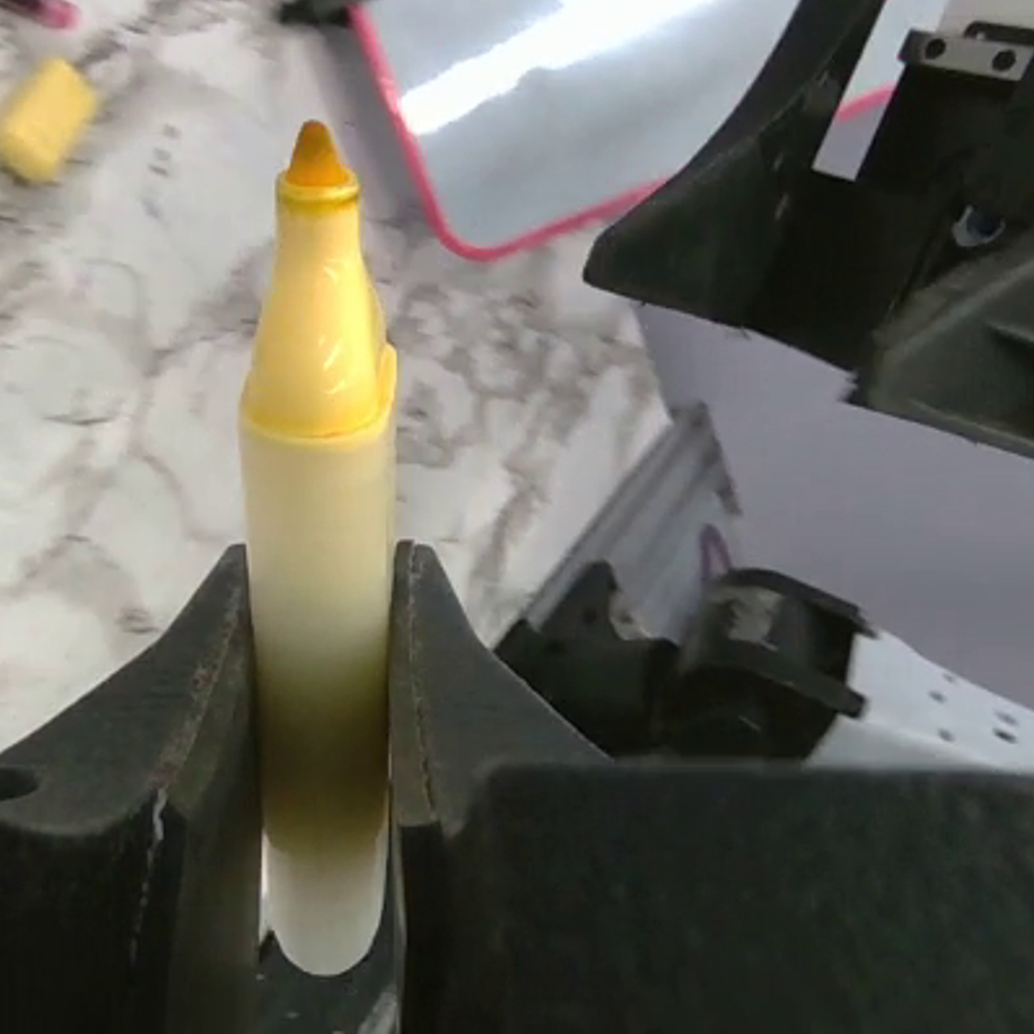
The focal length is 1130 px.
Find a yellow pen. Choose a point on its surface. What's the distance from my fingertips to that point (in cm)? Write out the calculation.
Where the fingertips would meet: at (331, 567), depth ≈ 14.9 cm
Yellow pen: at (317, 465), depth ≈ 10.2 cm
Forward = object depth - fingertip depth = 10.2 - 14.9 = -4.7 cm
Right of the fingertips ≈ 0.1 cm
Down from the fingertips ≈ -1.5 cm
Total distance = √(forward² + right² + down²) = √((-4.7)² + 0.1² + (-1.5)²) = 4.9 cm
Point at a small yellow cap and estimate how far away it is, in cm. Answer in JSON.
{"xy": [42, 120], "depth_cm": 35.5}
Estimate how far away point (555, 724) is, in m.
0.085
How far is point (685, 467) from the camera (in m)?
0.779
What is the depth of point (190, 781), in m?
0.075
